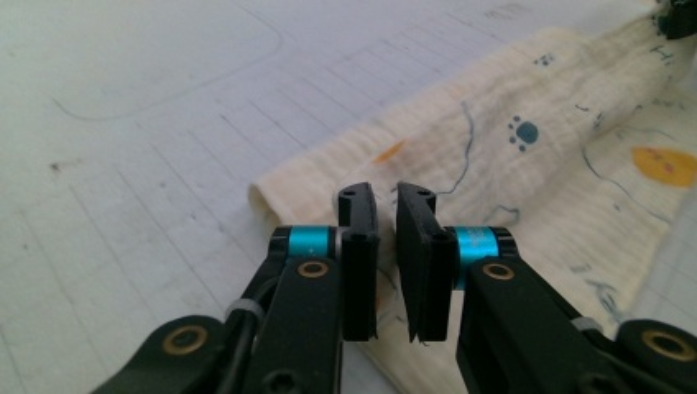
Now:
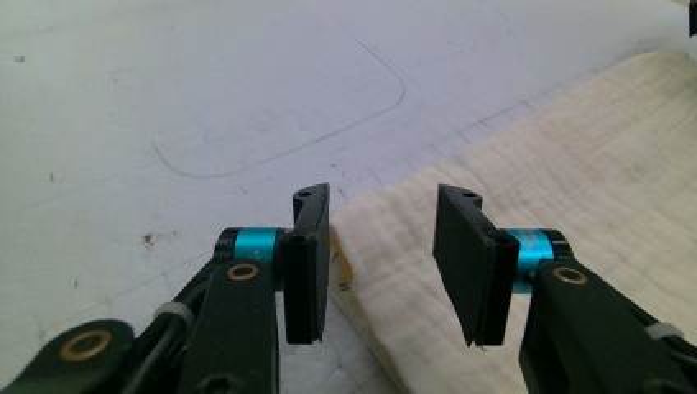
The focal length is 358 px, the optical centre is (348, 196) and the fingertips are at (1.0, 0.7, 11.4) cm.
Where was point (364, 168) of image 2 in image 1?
[244, 99]
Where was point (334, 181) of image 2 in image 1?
[219, 110]
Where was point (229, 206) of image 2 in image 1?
[127, 137]
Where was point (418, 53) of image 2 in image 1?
[296, 12]
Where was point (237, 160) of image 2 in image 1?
[133, 104]
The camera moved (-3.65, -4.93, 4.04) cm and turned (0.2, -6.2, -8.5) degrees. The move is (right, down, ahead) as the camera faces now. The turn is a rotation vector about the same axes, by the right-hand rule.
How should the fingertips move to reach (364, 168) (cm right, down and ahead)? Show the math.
Match in image 1: (244, 99)
Lens distortion: small
Without the rotation = (244, 99) rotated by (-0.2, 6.2, 8.5) degrees = (300, 91)
Parallax in y = 91 - 168 = -77 px
Pixels from centre = 91 - 196 = -105 px
Depth = (focal length * move down - pixels from centre * move ahead) / parallax = (358 * (-4.93) - (-105) * 4.04) / (-77) = (-1764.94 - (-424.2)) / (-77) = -1340.74 / (-77) = 17.4 cm
Right of the camera = (x - centre x) * depth / focal length = (364 - 348) * 17.4 / 358 = 0.8 cm
Down from the camera = (y - centre y) * depth / focal length = (168 - 196) * 17.4 / 358 = -1.4 cm
From the fingertips = (right, down, depth) - fingertips = (0.8, -1.4, 17.4) - (1.0, 0.7, 11.4) = (-0.2, -2.1, 6.0) cm
Between the fingers? no
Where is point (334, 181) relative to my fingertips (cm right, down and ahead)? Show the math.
Match in image 1: (219, 110)
Lens distortion: small
Without the rotation = (219, 110) rotated by (-0.2, 6.2, 8.5) degrees = (275, 99)
Parallax in y = 99 - 181 = -82 px
Pixels from centre = 99 - 196 = -97 px
Depth = (focal length * move down - pixels from centre * move ahead) / parallax = (358 * (-4.93) - (-97) * 4.04) / (-82) = (-1764.94 - (-391.88)) / (-82) = -1373.06 / (-82) = 16.7 cm
Right of the camera = (x - centre x) * depth / focal length = (334 - 348) * 16.7 / 358 = -0.7 cm
Down from the camera = (y - centre y) * depth / focal length = (181 - 196) * 16.7 / 358 = -0.7 cm
From the fingertips = (right, down, depth) - fingertips = (-0.7, -0.7, 16.7) - (1.0, 0.7, 11.4) = (-1.7, -1.4, 5.3) cm
Between the fingers? no
